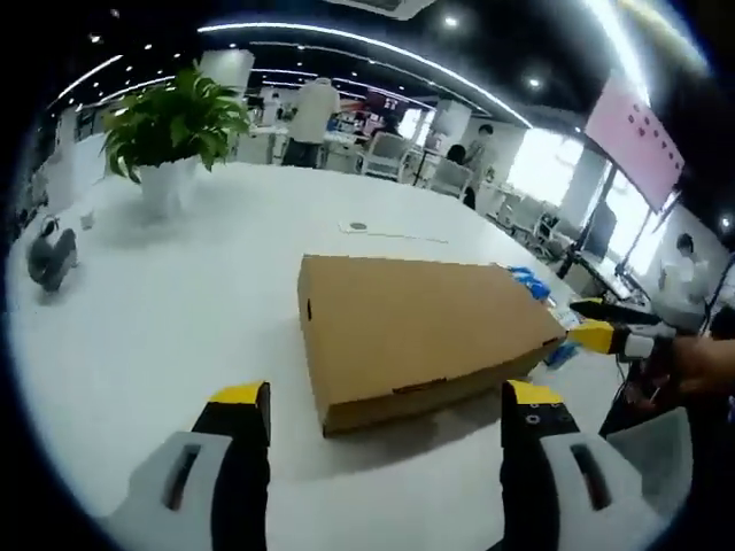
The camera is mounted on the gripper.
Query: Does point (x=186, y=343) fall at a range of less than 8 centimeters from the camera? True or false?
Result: false
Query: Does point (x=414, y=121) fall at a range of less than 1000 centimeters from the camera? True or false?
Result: true
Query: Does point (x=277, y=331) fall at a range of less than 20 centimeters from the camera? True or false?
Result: false
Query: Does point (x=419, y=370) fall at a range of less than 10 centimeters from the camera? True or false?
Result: false
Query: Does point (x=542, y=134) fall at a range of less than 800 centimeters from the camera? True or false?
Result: true
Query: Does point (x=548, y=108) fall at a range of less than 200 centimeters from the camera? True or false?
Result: false
